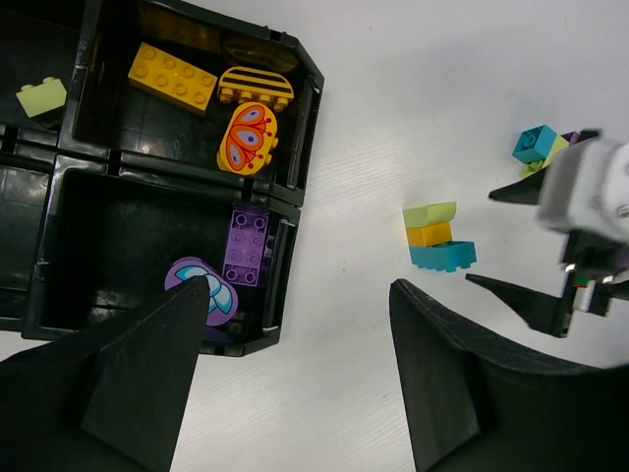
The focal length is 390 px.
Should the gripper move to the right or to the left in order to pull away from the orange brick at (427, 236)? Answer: left
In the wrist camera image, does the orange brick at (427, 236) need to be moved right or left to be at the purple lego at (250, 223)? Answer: left
